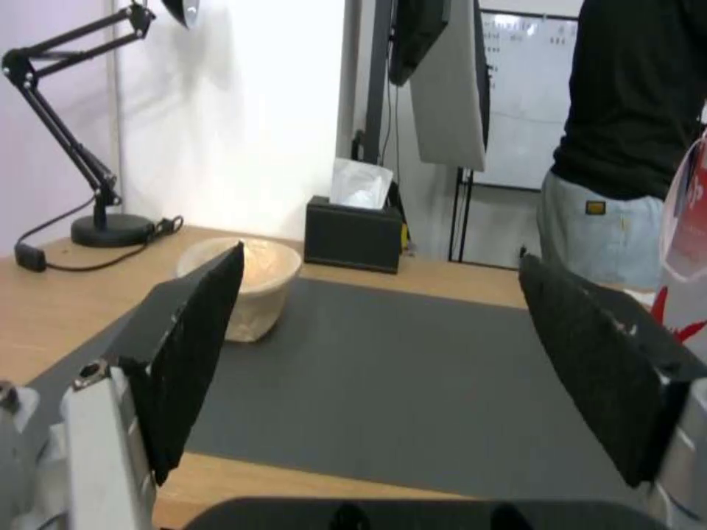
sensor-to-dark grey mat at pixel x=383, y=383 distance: 41 centimeters
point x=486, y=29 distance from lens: 244 centimeters
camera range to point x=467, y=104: 170 centimeters
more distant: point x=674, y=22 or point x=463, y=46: point x=463, y=46
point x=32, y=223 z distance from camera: 88 centimeters
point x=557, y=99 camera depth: 249 centimeters
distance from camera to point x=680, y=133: 101 centimeters
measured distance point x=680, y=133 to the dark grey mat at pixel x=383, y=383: 114 centimeters
